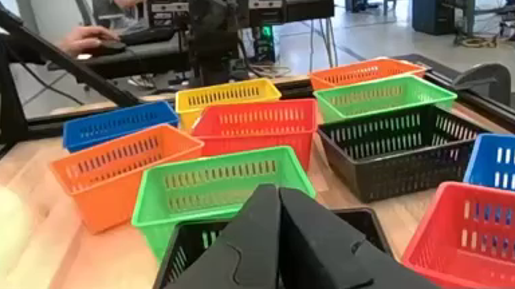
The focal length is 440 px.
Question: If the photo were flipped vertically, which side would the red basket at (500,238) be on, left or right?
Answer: Right

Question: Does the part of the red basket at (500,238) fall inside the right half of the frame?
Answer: Yes

